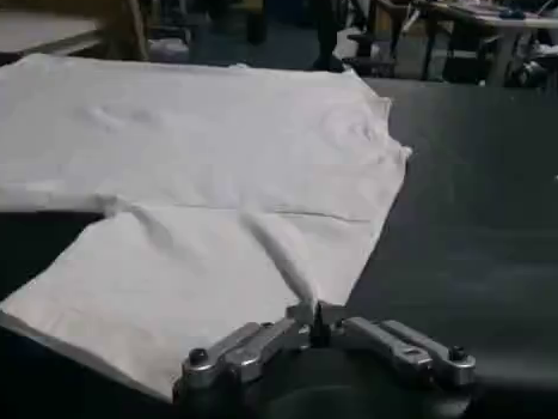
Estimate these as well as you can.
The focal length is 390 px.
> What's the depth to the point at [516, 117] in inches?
The point at [516, 117] sits about 20.9 in away.
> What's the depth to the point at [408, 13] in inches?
The point at [408, 13] sits about 82.2 in away.
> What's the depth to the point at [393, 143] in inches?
The point at [393, 143] sits about 17.0 in away.
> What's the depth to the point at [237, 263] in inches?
The point at [237, 263] sits about 10.1 in away.
